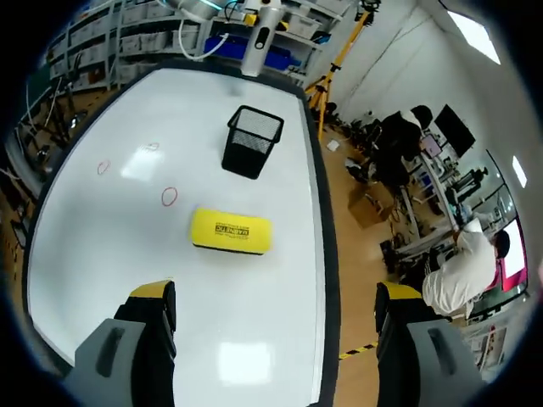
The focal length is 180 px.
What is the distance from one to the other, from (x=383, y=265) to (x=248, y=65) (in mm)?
1777

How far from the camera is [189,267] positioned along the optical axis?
21.2cm

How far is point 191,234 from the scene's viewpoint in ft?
0.698

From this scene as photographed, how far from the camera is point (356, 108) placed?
7.256 feet

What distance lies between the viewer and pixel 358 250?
1388 millimetres

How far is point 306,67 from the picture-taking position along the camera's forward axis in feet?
5.256

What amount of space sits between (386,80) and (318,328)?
2.940 metres

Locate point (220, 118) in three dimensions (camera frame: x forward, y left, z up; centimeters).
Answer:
(37.2, 13.2, 21.1)

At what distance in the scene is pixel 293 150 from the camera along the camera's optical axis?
0.401m

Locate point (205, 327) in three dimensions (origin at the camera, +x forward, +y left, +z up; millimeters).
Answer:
(181, 91, -156)

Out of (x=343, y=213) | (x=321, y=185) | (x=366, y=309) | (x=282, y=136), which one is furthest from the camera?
(x=343, y=213)

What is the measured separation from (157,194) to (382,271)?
175.3cm

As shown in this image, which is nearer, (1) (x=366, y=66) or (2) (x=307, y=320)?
(2) (x=307, y=320)

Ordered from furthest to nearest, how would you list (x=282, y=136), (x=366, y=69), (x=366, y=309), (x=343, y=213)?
(x=366, y=69) → (x=343, y=213) → (x=366, y=309) → (x=282, y=136)

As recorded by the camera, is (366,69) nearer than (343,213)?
No

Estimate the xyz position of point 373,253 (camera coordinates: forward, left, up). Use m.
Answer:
(1.440, -0.903, -0.428)

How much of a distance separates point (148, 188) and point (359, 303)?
1.476 m

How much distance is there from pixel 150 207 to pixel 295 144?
343 millimetres

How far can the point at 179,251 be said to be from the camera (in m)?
0.216

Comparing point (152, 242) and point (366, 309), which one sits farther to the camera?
point (366, 309)

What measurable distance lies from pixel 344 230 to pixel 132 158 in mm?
1492

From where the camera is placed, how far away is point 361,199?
137.7 cm

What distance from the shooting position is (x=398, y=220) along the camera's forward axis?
1.861 m
